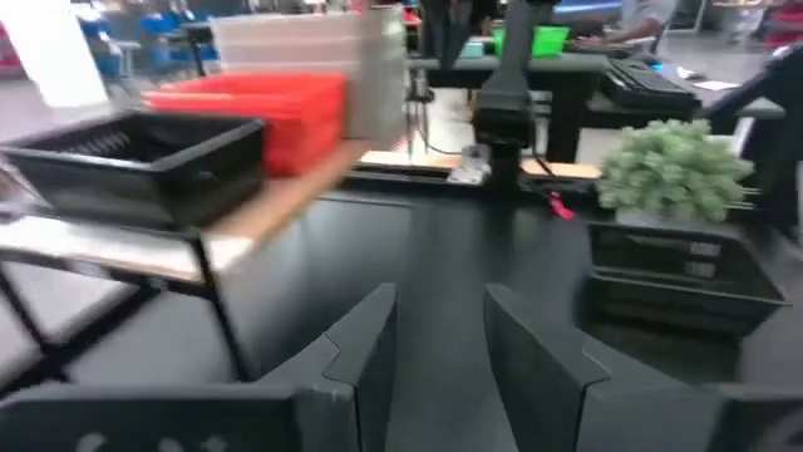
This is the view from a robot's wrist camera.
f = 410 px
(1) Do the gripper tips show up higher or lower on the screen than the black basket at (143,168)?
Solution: Lower.
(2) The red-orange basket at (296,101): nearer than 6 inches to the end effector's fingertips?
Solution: Nope.
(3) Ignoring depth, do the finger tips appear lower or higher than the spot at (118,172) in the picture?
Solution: Lower.
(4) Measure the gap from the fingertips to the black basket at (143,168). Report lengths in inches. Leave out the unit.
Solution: 9
